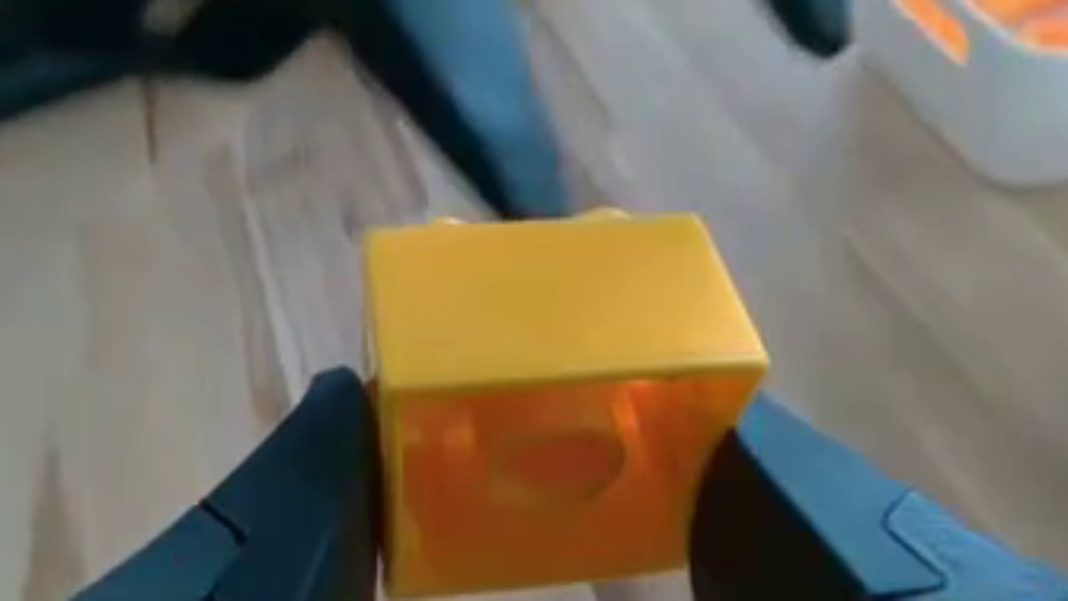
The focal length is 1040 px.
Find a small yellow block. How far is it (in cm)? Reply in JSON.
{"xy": [570, 353], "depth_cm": 8.9}
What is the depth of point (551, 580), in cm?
10.1
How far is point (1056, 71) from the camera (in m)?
0.384
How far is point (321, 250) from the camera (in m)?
0.493
